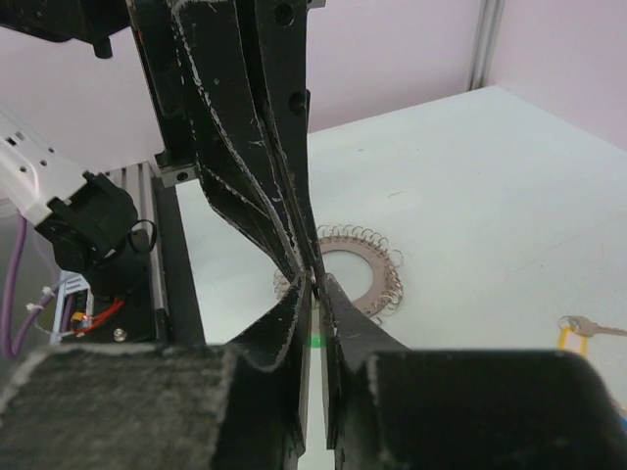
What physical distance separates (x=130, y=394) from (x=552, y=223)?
577 millimetres

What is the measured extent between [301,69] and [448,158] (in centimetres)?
53.7

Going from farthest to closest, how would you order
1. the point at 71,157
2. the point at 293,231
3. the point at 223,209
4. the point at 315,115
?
the point at 315,115 → the point at 71,157 → the point at 223,209 → the point at 293,231

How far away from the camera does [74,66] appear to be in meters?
0.582

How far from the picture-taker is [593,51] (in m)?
0.611

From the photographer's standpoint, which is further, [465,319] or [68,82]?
[68,82]

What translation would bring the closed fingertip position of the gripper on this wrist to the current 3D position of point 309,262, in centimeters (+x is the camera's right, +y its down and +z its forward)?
(-0.3, -0.6, 1.7)

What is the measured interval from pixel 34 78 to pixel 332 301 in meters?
0.687

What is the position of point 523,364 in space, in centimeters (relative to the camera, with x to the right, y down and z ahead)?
(1.8, 1.1, 3.3)

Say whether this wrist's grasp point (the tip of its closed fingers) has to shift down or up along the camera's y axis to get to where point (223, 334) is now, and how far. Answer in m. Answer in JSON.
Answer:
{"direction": "down", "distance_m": 0.092}

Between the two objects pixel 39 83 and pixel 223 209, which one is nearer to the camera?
pixel 223 209

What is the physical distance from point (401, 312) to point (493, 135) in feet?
1.395

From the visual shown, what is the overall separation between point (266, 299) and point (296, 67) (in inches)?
13.42

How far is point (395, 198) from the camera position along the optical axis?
0.572m

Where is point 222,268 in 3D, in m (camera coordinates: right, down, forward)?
(-0.124, 0.041, 0.501)

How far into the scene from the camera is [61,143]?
646 millimetres

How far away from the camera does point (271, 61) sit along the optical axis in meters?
0.146

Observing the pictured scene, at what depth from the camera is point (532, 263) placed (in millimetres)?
460

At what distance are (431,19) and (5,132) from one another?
2.348ft

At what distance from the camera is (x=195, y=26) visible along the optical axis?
131 millimetres

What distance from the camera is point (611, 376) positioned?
0.356m

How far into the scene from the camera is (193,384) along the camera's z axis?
0.107 feet

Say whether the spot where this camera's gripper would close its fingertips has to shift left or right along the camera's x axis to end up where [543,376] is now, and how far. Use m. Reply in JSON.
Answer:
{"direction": "right", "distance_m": 0.021}

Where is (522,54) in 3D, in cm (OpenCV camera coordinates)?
(39.7, -35.5, 73.5)

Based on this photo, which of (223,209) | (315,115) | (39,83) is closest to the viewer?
(223,209)

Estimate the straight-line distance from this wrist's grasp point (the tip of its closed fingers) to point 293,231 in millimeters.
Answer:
26

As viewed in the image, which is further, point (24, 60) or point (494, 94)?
point (494, 94)
